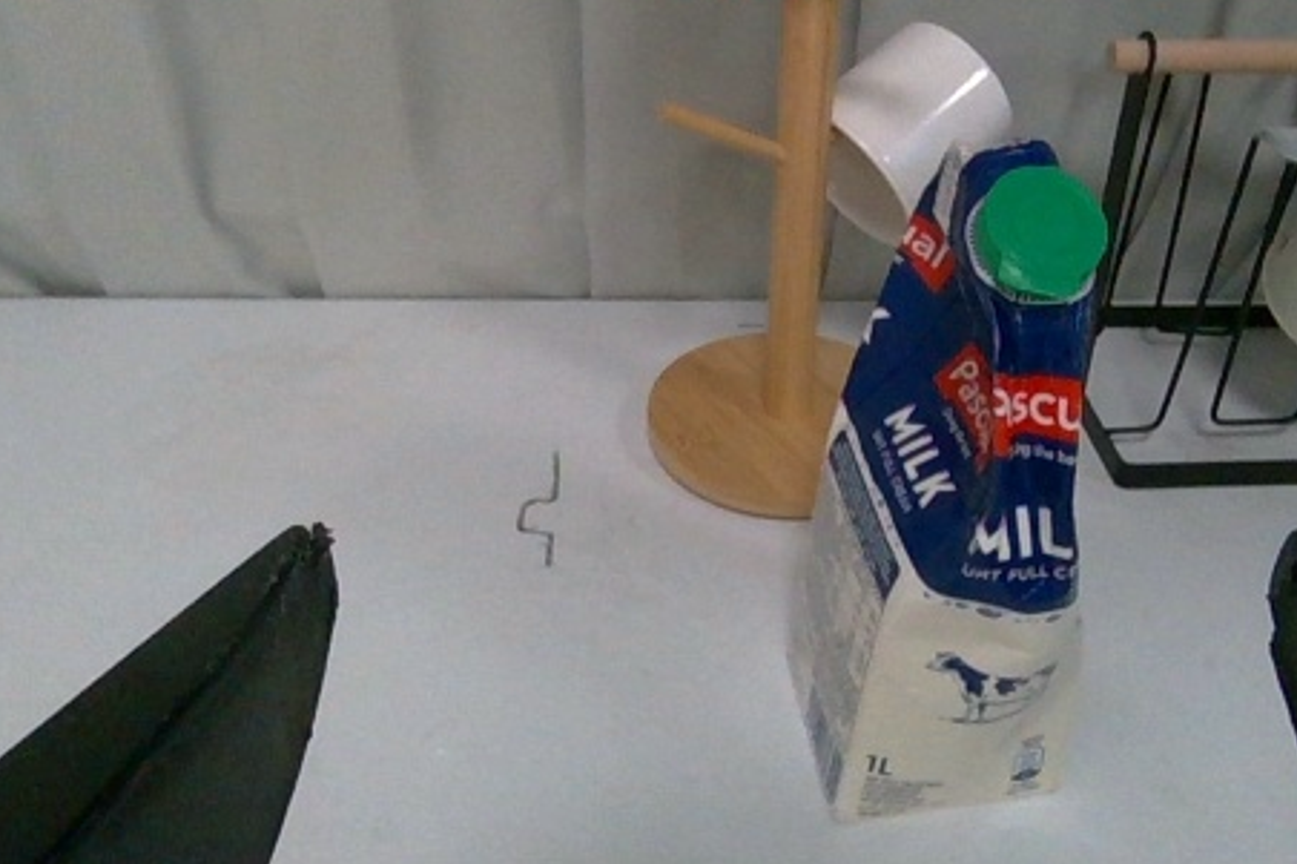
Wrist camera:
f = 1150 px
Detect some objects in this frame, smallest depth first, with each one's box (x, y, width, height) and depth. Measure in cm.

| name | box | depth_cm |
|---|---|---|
| blue milk carton | [789, 141, 319, 677] | 29.7 |
| white mug | [826, 23, 187, 224] | 44.5 |

